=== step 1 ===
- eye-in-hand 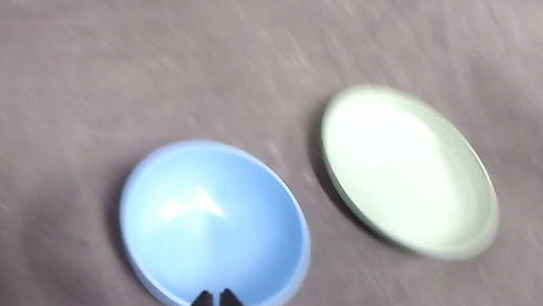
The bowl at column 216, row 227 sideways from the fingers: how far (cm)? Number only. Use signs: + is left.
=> 0.2
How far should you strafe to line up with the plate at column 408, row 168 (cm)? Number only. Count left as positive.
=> -20.2
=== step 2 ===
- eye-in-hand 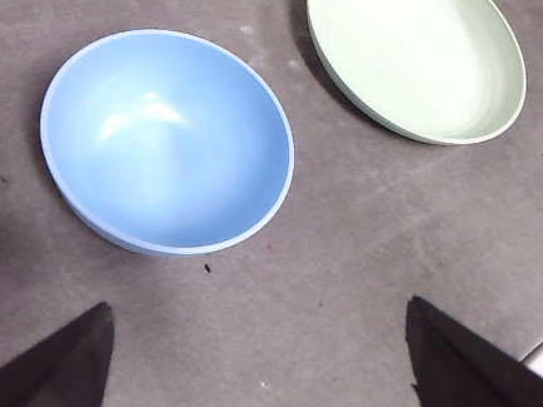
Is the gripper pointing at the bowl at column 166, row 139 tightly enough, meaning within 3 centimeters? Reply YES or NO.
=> NO
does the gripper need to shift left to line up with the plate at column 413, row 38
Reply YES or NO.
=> NO
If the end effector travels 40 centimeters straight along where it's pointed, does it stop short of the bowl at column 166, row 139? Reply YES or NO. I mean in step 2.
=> NO
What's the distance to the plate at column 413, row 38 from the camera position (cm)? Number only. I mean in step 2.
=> 48.5
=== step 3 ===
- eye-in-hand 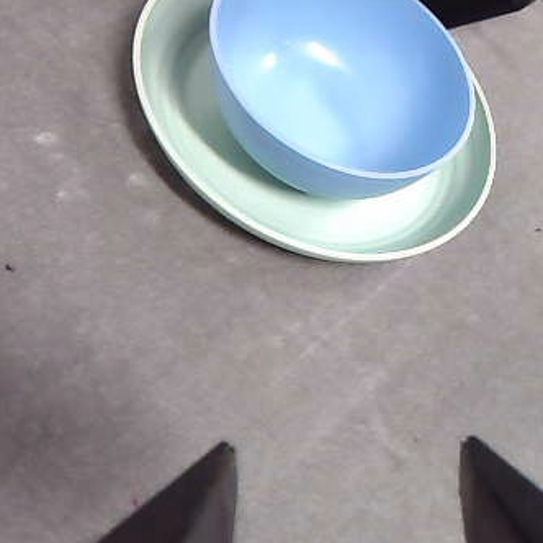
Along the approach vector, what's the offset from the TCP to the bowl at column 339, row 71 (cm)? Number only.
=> 33.9
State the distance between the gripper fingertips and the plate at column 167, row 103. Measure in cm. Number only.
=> 28.0
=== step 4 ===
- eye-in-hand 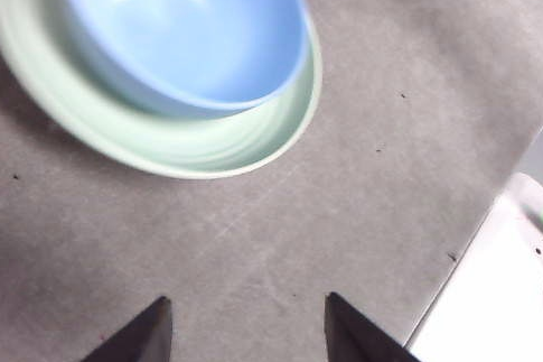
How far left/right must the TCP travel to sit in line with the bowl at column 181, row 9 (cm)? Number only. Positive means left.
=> 5.1
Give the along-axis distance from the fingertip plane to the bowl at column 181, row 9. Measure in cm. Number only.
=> 28.0
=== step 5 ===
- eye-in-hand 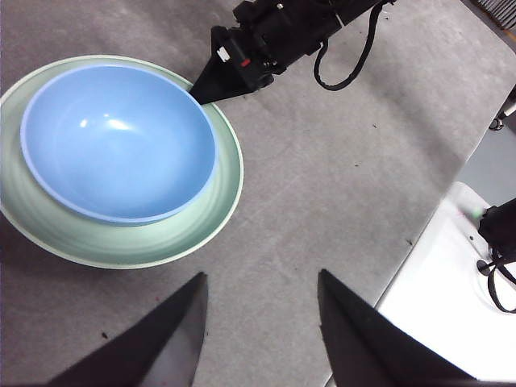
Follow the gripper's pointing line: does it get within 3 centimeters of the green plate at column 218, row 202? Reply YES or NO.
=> NO
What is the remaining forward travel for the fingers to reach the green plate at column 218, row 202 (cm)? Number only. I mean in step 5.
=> 18.4
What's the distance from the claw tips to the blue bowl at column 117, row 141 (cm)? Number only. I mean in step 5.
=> 23.8
